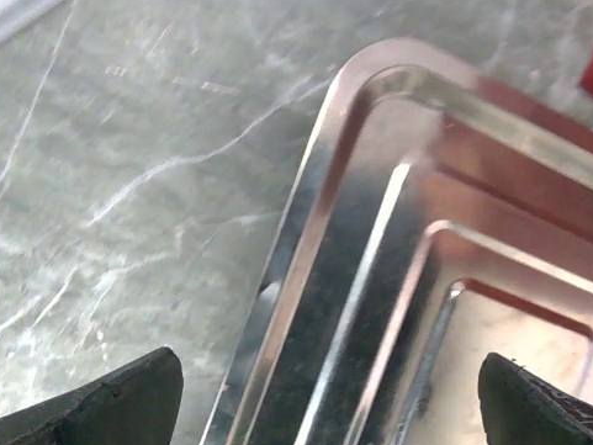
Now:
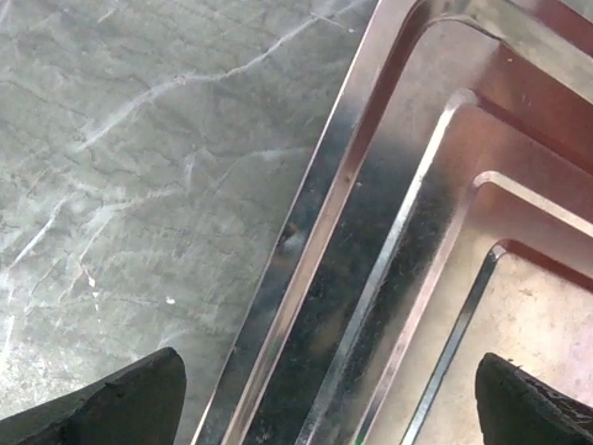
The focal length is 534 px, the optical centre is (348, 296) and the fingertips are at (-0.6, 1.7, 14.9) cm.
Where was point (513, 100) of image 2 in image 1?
[457, 158]
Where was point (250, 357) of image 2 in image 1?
[238, 394]
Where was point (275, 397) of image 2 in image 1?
[263, 430]
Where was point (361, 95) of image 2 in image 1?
[322, 164]
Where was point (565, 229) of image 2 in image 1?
[516, 266]
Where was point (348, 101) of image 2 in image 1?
[310, 170]
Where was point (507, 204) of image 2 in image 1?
[461, 247]
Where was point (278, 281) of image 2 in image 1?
[258, 326]
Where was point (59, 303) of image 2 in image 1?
[73, 355]
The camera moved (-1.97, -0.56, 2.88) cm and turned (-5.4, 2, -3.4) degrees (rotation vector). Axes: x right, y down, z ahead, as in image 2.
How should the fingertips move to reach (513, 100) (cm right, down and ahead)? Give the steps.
Match in image 1: (457, 158)
Lens distortion: small
With the camera's turn undone = (457, 158) rotated by (5.4, -2, 3.4) degrees = (450, 110)
Disparity in x = 450 - 513 = -63 px
Pixels from centre = 450 - 348 = 102 px
Depth = (focal length · move right - pixels from centre · move ahead) / disparity = (534 · (-1.97) - 102 · 2.88) / (-63) = (-1051.98 - 293.76) / (-63) = -1345.74 / (-63) = 21.4 cm
Right of the camera = (x - centre x) · depth / focal length = (513 - 348) · 21.4 / 534 = 6.6 cm
Down from the camera = (y - centre y) · depth / focal length = (100 - 296) · 21.4 / 534 = -7.9 cm
From the fingertips = (right, down, depth) - fingertips = (6.6, -7.9, 21.4) - (-0.6, 1.7, 14.9) = (7.2, -9.6, 6.5) cm
Between the fingers? no
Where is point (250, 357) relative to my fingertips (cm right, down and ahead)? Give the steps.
Match in image 1: (238, 394)
Lens distortion: small
With the camera's turn undone = (238, 394) rotated by (5.4, -2, 3.4) degrees = (216, 336)
Disparity in x = 216 - 250 = -34 px
Pixels from centre = 216 - 348 = -132 px
Depth = (focal length · move right - pixels from centre · move ahead) / disparity = (534 · (-1.97) - (-132) · 2.88) / (-34) = (-1051.98 - (-380.16)) / (-34) = -671.82 / (-34) = 19.8 cm
Right of the camera = (x - centre x) · depth / focal length = (250 - 348) · 19.8 / 534 = -3.6 cm
Down from the camera = (y - centre y) · depth / focal length = (357 - 296) · 19.8 / 534 = 2.3 cm
From the fingertips = (right, down, depth) - fingertips = (-3.6, 2.3, 19.8) - (-0.6, 1.7, 14.9) = (-3.0, 0.6, 4.9) cm
Between the fingers? no
